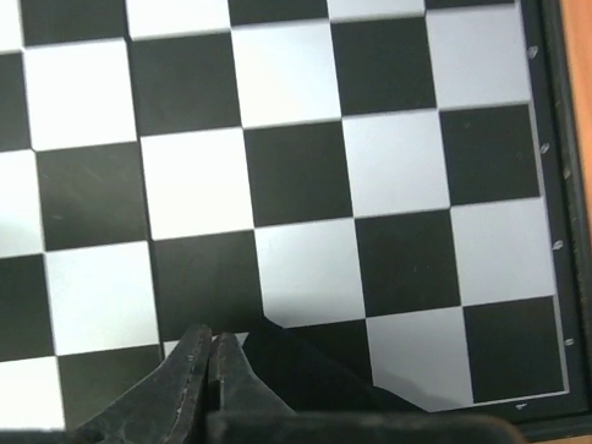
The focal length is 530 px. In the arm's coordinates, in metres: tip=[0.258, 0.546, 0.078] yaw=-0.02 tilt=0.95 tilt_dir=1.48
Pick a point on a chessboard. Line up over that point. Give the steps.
Chessboard: pixel (53, 171)
Going straight down, the gripper lands at: (208, 334)
Error right in the picture: about -0.053 m
Error up in the picture: about 0.056 m
Picture right, in the arm's axes = (cos(yaw), sin(yaw)) = (cos(-0.02), sin(-0.02)) = (1.000, -0.020)
Picture up, in the arm's axes = (-sin(yaw), cos(yaw)) = (0.020, 1.000)
Move = error right * picture right + error up * picture up = -0.053 * (1.000, -0.020) + 0.056 * (0.020, 1.000) = (-0.052, 0.057) m
Target = tip + move = (0.258, 0.546) + (-0.052, 0.057) = (0.206, 0.603) m
Length of the move = sqrt((-0.052)^2 + 0.057^2) = 0.077 m
Already lined up (within 0.02 m)? 0.077 >= 0.02, so no
